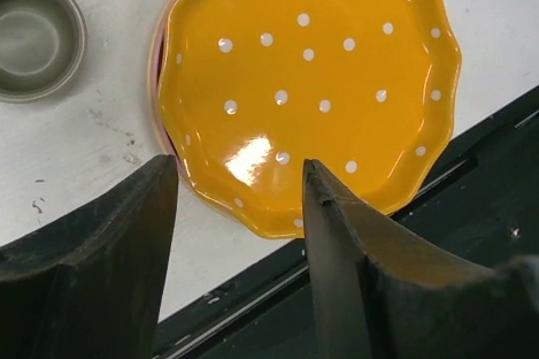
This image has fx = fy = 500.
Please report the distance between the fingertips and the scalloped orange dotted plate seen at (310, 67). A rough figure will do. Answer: Roughly 17 cm.
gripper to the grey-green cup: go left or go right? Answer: Left for the grey-green cup.
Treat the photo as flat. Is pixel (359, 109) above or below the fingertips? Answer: In the photo, pixel (359, 109) is above the fingertips.
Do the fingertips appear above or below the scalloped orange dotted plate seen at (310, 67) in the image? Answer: In the image, the fingertips are below the scalloped orange dotted plate seen at (310, 67).
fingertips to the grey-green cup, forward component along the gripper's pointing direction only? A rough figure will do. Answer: About 13 cm.
